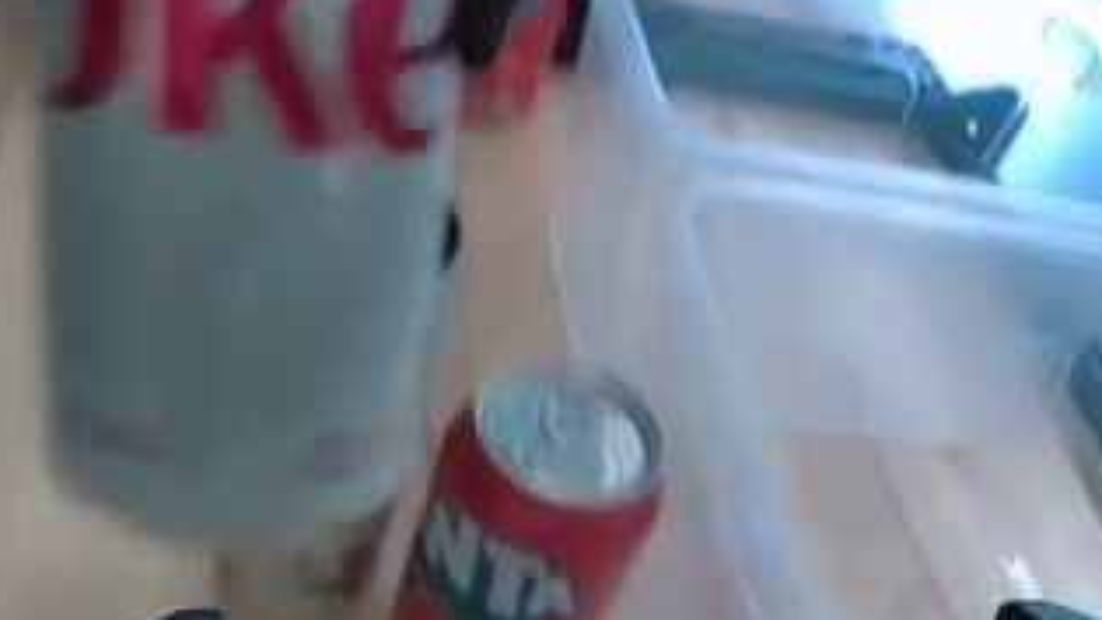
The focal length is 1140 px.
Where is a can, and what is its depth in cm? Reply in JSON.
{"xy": [544, 502], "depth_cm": 29.4}
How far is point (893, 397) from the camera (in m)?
0.506
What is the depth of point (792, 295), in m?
0.425
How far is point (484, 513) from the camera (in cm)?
30.1
